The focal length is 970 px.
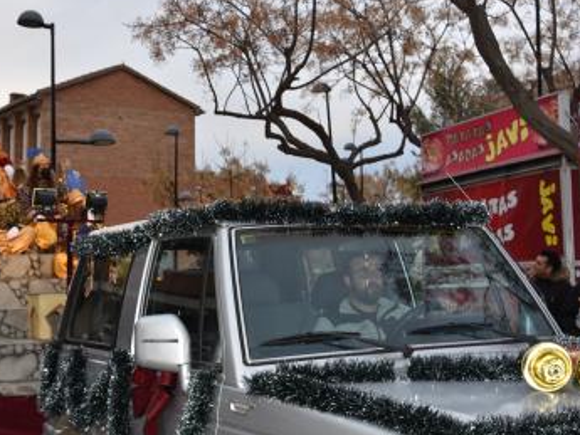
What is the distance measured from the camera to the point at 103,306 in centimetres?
528

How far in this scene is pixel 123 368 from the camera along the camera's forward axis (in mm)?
4640

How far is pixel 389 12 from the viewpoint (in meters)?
23.6

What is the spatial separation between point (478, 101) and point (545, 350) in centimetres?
2714

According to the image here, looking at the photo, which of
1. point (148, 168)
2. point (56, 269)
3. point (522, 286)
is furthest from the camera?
point (148, 168)

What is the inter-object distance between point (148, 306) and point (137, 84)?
53347 millimetres

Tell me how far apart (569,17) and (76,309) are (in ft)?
67.4

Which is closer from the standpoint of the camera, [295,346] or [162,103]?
[295,346]

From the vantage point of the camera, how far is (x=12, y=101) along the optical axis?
55.7 m

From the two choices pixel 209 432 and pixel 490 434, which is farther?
pixel 209 432

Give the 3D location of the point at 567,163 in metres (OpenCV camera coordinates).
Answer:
(4.00, -0.78, 14.09)

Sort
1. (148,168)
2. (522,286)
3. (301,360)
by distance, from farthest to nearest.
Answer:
(148,168) > (522,286) > (301,360)

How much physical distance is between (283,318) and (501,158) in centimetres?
1212

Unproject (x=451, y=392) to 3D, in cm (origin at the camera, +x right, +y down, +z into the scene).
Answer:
(54, 59, 329)

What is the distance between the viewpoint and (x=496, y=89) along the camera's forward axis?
30.4 meters

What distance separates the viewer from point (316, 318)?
3.90 meters

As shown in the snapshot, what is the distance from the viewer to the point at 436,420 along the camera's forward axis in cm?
283

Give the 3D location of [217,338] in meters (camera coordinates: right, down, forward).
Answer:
(-0.29, 0.49, 3.92)

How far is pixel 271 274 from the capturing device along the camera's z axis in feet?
13.1

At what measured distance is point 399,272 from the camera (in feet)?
13.4

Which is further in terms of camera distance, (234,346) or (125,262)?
(125,262)

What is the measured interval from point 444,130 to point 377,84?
6.72 meters

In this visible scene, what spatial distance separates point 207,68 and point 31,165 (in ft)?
31.9
